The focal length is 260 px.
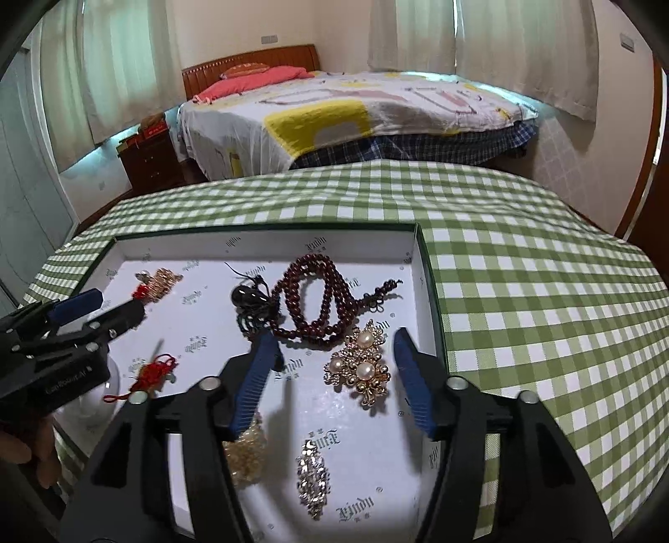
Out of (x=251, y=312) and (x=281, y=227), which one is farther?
(x=281, y=227)

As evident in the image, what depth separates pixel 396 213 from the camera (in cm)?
23.7

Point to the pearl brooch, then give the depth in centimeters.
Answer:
(360, 367), 12.3 centimeters

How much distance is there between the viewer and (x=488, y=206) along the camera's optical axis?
0.270m

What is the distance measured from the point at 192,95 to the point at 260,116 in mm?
2028

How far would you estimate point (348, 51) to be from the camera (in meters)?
1.711

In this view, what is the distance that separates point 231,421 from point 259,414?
0.249 ft

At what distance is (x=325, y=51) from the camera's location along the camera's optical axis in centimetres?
189.7

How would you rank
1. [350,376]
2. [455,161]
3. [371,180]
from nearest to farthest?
[350,376] < [371,180] < [455,161]

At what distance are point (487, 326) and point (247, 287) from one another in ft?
0.562

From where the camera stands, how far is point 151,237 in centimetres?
21.6

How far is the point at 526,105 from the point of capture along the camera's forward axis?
887mm

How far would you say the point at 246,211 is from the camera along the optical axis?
10.68 inches

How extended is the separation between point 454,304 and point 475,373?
0.054 m

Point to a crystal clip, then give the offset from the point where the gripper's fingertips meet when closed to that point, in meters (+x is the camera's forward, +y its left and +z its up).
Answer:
[312,476], offset (-0.034, 0.012, -0.064)

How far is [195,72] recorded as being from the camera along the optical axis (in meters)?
1.492

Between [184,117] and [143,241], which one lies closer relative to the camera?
[143,241]

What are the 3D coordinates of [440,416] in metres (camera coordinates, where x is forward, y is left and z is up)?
(0.063, -0.031, -0.044)

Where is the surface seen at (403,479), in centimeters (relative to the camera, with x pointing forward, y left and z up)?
(9.3, -3.4, -10.5)
